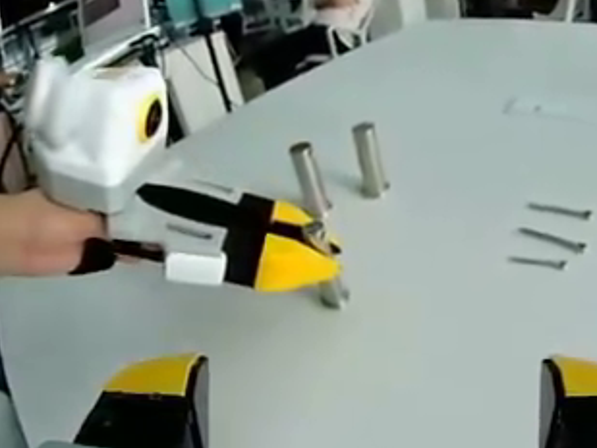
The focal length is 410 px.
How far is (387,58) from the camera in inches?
29.02

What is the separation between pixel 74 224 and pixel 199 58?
2.04 m

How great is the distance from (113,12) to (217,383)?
2.482ft

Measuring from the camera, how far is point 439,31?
851 millimetres

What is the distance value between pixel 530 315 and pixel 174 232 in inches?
8.10

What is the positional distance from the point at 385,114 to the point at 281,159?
0.15 meters

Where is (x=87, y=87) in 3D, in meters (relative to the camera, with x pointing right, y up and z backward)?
(-0.106, 0.063, -0.175)

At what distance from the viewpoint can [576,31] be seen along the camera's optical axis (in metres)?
0.66

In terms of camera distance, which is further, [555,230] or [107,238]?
[555,230]

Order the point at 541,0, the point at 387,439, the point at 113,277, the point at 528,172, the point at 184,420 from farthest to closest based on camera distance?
the point at 541,0, the point at 113,277, the point at 528,172, the point at 387,439, the point at 184,420

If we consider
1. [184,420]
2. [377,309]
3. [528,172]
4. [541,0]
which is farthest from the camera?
[541,0]

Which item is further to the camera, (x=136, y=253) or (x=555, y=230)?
(x=555, y=230)

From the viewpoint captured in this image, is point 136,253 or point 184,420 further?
point 136,253

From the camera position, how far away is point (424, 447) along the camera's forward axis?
17.1 centimetres

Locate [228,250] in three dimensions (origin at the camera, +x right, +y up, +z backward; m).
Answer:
(-0.037, -0.014, -0.215)

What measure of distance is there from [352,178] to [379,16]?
3.40 metres

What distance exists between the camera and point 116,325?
0.995 ft

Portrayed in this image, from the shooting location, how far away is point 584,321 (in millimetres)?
190

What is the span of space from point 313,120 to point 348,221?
0.25 meters

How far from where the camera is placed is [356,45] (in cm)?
246.5

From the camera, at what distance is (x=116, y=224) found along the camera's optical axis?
0.20 metres

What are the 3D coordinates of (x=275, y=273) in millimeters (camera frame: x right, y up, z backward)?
(-13, -26, -218)

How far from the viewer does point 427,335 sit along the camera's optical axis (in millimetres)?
225
